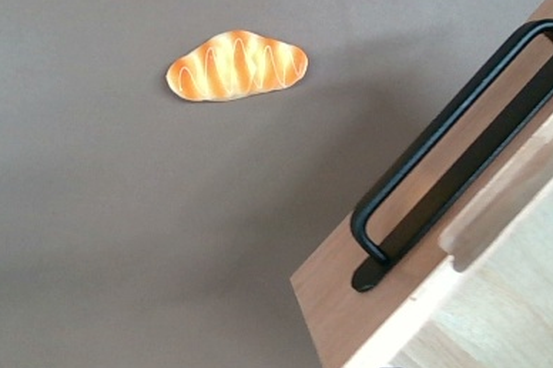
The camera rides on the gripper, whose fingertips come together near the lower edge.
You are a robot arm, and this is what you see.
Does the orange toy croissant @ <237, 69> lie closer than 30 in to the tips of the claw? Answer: Yes.
